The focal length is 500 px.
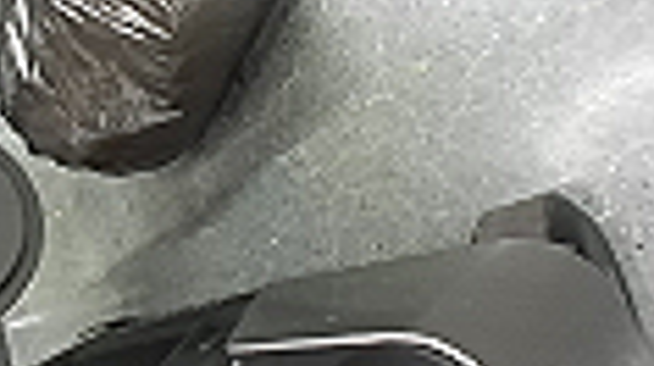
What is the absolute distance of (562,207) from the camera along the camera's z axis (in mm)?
333

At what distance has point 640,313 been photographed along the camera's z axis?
37.8 centimetres

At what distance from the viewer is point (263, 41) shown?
576mm

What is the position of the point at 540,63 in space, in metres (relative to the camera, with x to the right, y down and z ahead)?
(0.176, -0.099, 0.406)

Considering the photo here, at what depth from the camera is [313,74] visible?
53.8cm

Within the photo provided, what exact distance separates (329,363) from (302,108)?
36.9cm

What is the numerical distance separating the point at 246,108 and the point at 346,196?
174mm

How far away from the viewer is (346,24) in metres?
0.509

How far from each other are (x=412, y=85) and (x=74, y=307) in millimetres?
727

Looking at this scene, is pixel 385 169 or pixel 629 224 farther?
pixel 385 169

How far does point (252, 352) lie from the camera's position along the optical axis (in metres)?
0.250

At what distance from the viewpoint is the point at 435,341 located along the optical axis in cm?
18.9

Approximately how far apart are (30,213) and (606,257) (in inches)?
16.49

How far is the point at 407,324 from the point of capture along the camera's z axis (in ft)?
0.673

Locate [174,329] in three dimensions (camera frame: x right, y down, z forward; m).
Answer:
(-0.112, 0.108, 0.376)

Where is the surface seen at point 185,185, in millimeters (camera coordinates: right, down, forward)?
(-190, 3, 678)

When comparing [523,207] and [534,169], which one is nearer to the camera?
[523,207]

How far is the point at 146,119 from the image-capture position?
1.646 ft

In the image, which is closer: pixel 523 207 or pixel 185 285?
pixel 523 207

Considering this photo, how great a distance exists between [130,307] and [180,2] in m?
0.529

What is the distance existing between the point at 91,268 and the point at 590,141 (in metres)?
0.766

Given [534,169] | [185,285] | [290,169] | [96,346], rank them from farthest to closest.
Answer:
[185,285]
[290,169]
[96,346]
[534,169]

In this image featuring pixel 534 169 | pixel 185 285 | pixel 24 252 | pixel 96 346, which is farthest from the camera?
pixel 185 285
